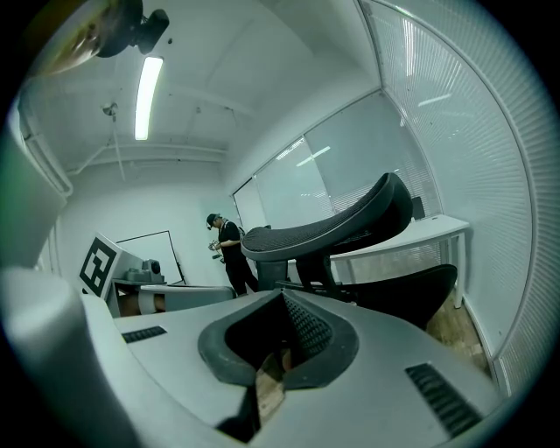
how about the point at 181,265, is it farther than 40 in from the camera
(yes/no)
yes
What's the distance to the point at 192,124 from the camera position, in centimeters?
197.7 cm
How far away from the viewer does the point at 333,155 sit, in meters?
1.537 m
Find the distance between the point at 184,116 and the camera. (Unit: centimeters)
172.8 cm
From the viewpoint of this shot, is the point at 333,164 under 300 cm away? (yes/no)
yes
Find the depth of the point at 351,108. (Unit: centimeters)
123.8 cm
